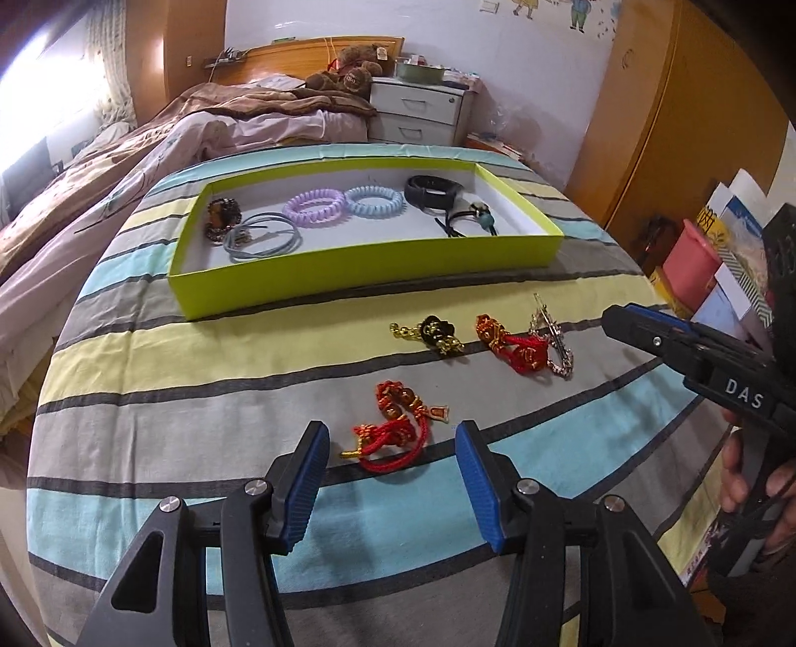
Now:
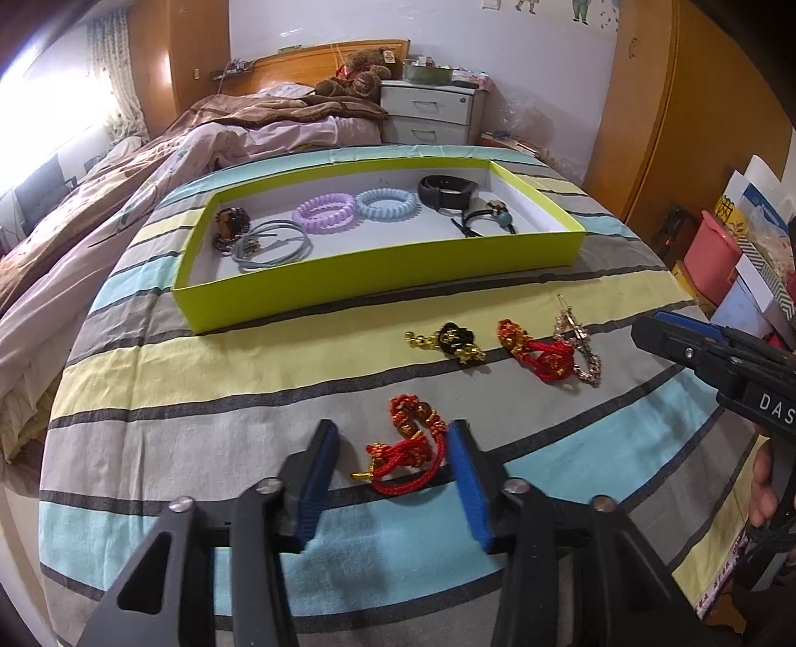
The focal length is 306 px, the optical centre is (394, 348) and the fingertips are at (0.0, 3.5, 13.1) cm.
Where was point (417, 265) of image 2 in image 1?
[403, 260]
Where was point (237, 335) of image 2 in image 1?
[229, 322]
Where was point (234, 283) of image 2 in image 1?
[226, 273]
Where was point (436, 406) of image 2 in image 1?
[418, 392]
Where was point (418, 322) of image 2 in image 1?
[402, 314]
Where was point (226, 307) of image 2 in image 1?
[218, 295]
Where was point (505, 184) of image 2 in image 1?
[489, 187]
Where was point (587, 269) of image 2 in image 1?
[563, 271]
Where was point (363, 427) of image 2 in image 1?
[351, 409]
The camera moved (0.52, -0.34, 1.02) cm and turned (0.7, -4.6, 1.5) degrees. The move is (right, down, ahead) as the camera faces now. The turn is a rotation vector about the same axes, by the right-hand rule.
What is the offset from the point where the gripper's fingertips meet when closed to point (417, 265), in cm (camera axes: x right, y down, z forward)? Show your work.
In image 1: (403, 260)
Lens distortion: small
With the camera's turn undone = (403, 260) rotated by (-0.7, 4.6, -1.5) degrees = (425, 263)
Parallax in x = 425 - 417 = 8 px, too small to triangulate
Estimated depth ≈ 16.7 cm
Right of the camera ≈ 1.3 cm
Down from the camera ≈ -4.7 cm
From the fingertips = (right, down, depth) - fingertips = (1.3, -4.7, 16.7) - (0.0, 3.5, 13.1) = (1.3, -8.2, 3.6) cm
Would closing now pinch that exact spot? no
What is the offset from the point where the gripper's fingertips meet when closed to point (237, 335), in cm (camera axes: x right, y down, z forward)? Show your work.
In image 1: (229, 322)
Lens distortion: too large to triangulate
Estimated depth ≈ 15.5 cm
Right of the camera ≈ -8.8 cm
Down from the camera ≈ -0.7 cm
From the fingertips = (right, down, depth) - fingertips = (-8.8, -0.7, 15.5) - (0.0, 3.5, 13.1) = (-8.8, -4.2, 2.4) cm
Would closing now pinch that exact spot? no
